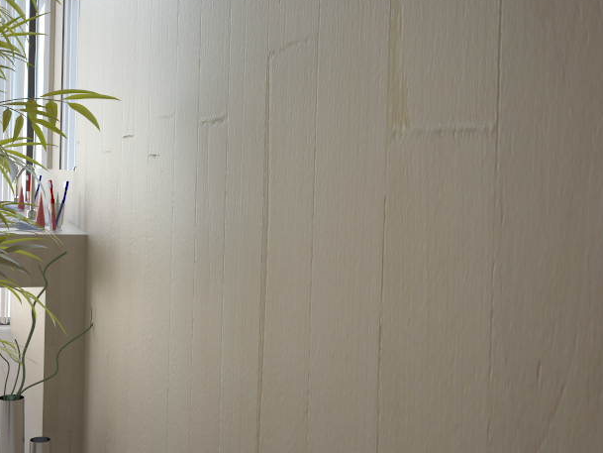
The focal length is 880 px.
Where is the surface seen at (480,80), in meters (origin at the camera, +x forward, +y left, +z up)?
(0.70, -0.14, 0.12)

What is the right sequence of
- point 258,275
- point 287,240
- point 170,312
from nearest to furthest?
1. point 287,240
2. point 258,275
3. point 170,312

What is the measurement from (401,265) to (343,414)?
21 centimetres

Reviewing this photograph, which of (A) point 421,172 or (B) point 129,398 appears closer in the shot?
(A) point 421,172

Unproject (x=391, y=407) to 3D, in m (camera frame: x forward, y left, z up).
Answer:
(0.84, -0.08, -0.17)

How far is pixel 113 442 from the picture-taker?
2.35 metres

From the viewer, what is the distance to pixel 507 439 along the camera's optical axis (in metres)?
0.67

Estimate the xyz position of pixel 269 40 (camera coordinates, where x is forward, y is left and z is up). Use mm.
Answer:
(1175, 43, 252)

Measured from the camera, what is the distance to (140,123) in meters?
2.04

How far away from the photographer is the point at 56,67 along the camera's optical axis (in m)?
4.01

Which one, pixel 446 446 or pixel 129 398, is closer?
pixel 446 446

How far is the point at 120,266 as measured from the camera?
2.28 metres

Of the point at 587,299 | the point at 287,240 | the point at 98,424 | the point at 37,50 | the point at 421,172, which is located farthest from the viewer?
the point at 37,50

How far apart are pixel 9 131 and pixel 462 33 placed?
479 cm

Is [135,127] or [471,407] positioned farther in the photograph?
[135,127]

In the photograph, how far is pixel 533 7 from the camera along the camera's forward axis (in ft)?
2.09

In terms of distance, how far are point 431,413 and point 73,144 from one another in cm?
281

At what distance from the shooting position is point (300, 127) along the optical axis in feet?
3.50

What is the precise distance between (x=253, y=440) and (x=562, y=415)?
68 cm

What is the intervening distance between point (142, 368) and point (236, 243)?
78cm

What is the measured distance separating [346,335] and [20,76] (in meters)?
4.66

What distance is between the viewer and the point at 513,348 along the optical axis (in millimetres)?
663

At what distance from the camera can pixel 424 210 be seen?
78 cm
